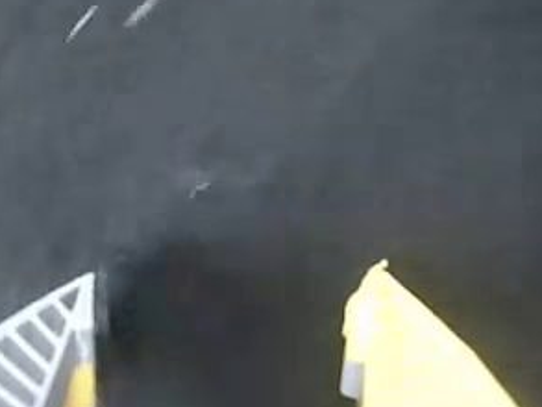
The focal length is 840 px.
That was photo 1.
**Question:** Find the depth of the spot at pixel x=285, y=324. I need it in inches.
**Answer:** ~5.4 inches

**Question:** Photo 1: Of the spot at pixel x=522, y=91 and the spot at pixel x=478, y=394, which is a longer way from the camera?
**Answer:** the spot at pixel x=522, y=91

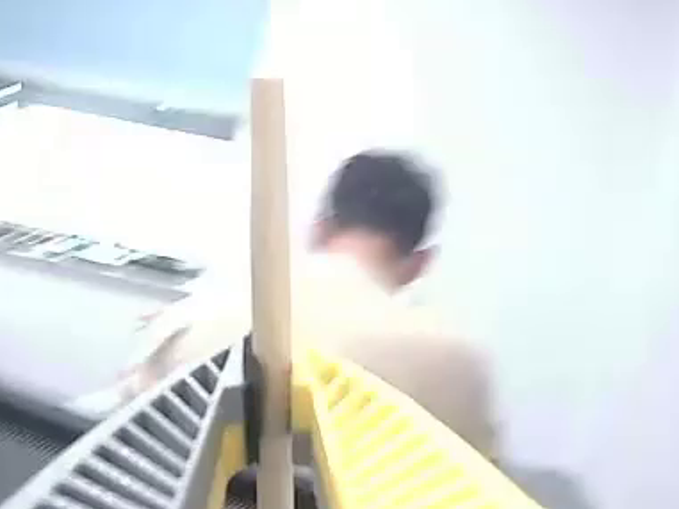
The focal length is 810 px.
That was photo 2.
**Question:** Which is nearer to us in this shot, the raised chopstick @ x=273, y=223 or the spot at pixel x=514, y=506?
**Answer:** the spot at pixel x=514, y=506

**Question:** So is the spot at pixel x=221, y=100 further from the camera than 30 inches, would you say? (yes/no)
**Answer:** yes

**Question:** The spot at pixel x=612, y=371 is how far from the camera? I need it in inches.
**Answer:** ~73.2 inches

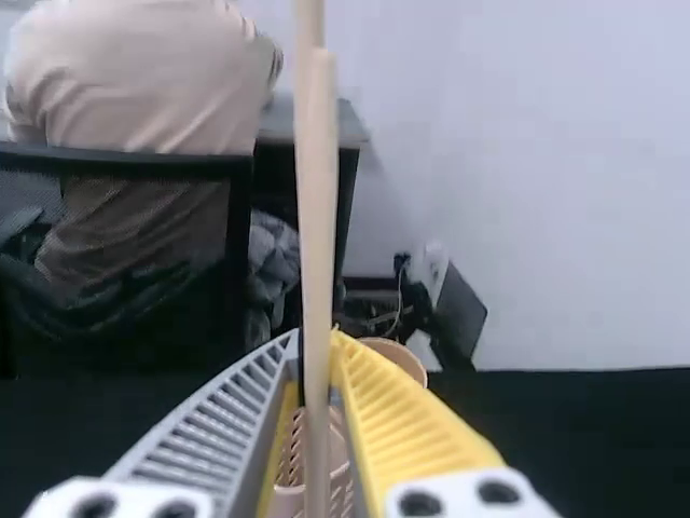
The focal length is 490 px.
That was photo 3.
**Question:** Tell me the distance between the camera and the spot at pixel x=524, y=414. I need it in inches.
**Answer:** ~23.4 inches

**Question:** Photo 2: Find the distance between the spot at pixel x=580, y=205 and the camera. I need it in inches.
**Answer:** ~73.5 inches

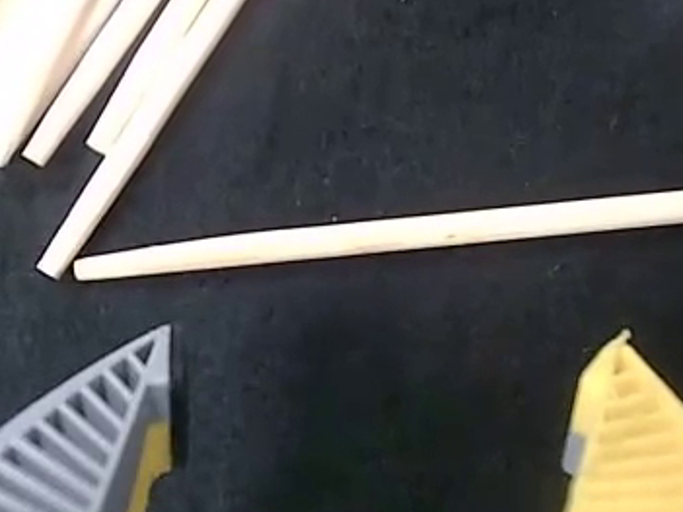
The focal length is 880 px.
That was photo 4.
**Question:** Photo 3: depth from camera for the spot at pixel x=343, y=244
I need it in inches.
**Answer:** ~70.8 inches

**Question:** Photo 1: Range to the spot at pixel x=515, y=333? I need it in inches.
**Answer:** ~5.5 inches

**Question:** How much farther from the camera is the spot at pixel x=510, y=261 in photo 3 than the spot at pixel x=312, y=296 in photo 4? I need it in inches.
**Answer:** 43.6 inches

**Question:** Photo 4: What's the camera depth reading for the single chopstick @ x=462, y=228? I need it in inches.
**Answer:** ~6.3 inches

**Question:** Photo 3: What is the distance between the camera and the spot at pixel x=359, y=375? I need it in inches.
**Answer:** ~4.4 inches

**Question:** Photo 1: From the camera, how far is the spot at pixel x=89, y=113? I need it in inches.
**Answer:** ~5.1 inches

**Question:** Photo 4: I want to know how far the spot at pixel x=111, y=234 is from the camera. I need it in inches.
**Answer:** ~6.3 inches

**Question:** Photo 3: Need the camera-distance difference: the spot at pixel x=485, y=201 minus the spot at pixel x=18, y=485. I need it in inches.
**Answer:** ~36.0 inches

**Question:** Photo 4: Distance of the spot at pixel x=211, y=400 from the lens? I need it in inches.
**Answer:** ~6.2 inches

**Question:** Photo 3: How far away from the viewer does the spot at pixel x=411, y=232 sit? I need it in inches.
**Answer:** ~71.8 inches

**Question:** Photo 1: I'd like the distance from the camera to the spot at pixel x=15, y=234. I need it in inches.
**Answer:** ~5.2 inches

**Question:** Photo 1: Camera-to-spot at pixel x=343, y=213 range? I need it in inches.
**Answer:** ~5.3 inches

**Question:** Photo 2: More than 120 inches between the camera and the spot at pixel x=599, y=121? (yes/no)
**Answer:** no

